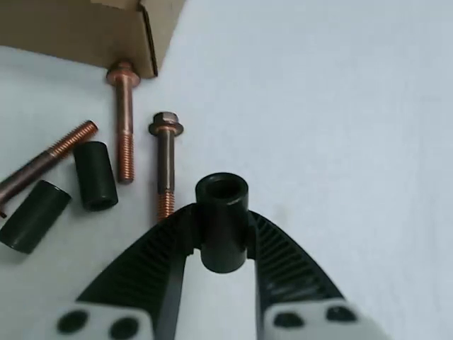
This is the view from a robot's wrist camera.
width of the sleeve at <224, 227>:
22 mm
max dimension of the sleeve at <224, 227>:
42 mm
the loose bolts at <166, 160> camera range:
182 mm
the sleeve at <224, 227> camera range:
118 mm
